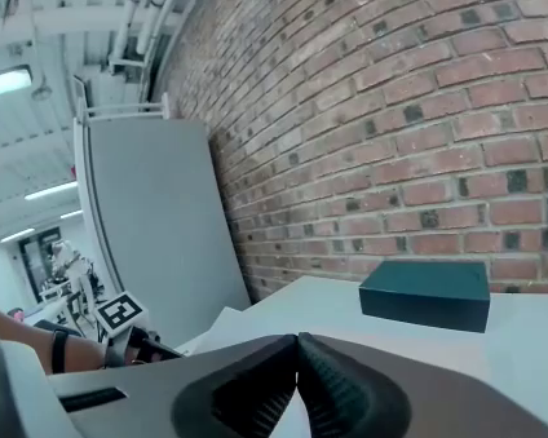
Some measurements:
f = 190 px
Which of these two is further from the camera: the surface at <155, 175>, the surface at <372, 164>?
=> the surface at <155, 175>
please estimate depth for the surface at <316, 230>
Report lengths in centimeters.
=> approximately 62.6 cm
The surface at <274, 65> farther than the surface at <425, 96> by? Report lengths in centimeters.
=> approximately 28.7 cm
